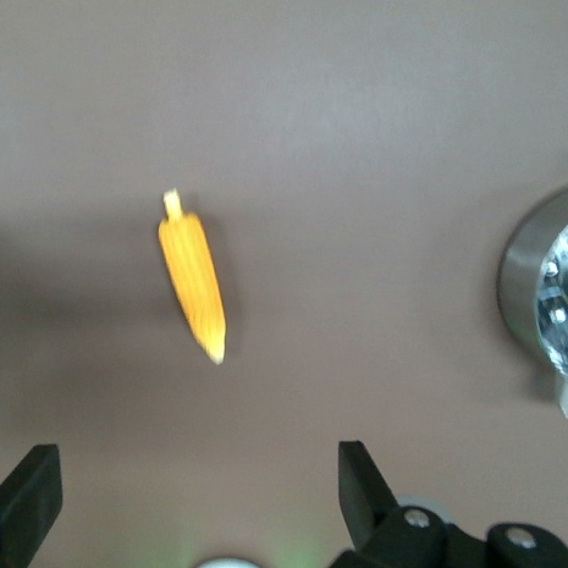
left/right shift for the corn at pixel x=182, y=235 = 4 cm left
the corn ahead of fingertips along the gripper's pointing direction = 38 cm
